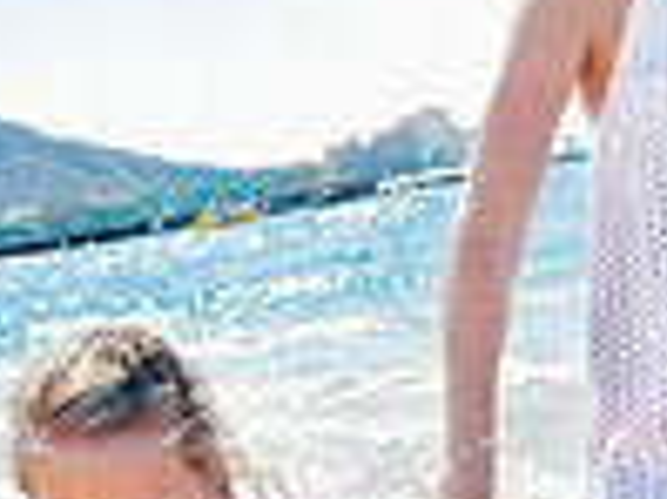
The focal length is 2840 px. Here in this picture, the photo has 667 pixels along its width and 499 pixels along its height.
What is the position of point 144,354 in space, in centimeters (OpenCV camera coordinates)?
(-22, 13, 370)

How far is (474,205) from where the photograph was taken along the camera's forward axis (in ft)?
11.3

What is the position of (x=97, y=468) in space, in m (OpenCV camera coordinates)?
(-0.27, 0.27, 3.66)

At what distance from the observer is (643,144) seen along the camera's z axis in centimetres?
336

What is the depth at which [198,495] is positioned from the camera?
3738 millimetres

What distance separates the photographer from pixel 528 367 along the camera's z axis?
16521 millimetres

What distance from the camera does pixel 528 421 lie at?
13.8 metres

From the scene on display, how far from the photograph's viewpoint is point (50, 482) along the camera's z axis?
3694mm

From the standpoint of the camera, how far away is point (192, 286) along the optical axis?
54.3 meters

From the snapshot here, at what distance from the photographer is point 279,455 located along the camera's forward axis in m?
14.4

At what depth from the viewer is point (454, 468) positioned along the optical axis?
10.9 feet
